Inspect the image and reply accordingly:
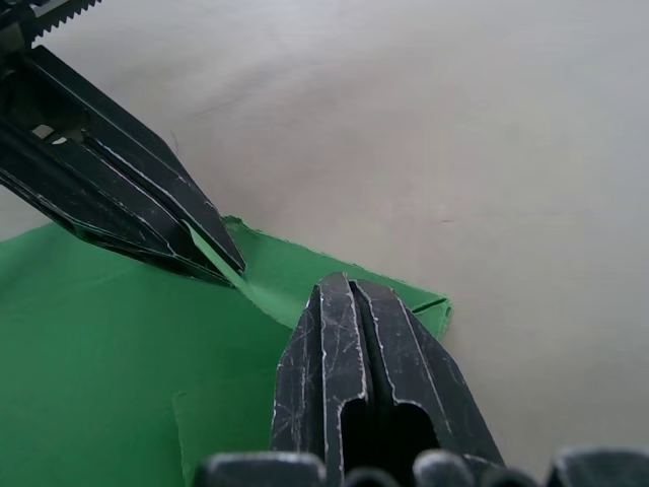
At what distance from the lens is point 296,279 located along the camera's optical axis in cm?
11.6

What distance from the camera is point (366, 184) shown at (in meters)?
0.141

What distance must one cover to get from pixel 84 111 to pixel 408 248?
0.101 meters

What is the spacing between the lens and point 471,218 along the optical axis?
0.129m

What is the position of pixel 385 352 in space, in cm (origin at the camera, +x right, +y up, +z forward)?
(1.0, -1.8, 6.3)

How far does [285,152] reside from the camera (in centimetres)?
15.5

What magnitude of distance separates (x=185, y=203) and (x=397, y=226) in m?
0.066

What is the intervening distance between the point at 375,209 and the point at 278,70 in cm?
9.3

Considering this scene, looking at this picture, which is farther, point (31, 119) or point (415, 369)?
point (31, 119)

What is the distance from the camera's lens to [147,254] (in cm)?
10.6

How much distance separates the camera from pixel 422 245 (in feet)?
0.410

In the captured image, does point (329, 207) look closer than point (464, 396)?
No

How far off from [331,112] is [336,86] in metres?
0.017

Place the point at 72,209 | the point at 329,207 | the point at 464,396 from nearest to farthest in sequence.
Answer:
the point at 464,396 → the point at 72,209 → the point at 329,207

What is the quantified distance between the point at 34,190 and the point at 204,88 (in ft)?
0.343

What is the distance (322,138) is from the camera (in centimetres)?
15.7

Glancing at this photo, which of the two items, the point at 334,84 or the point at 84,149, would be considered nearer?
the point at 84,149

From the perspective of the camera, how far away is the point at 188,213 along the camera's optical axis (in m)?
0.110

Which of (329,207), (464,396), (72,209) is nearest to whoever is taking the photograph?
(464,396)

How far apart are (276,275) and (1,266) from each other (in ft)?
0.318

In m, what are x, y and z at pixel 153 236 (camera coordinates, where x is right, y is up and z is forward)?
(-0.044, 0.001, 0.103)

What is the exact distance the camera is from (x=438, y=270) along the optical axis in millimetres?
119

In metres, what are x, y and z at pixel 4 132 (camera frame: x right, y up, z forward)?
(-0.080, 0.027, 0.097)
